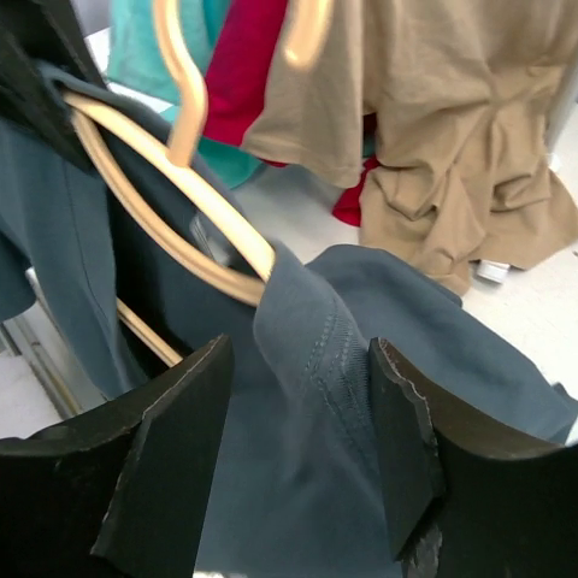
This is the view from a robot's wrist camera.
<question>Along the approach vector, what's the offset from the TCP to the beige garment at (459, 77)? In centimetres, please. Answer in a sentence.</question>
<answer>The beige garment at (459, 77) lies ahead of the gripper tips, along the gripper axis, by 38.1 centimetres.</answer>
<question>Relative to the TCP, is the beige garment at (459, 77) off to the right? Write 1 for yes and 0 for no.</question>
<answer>1</answer>
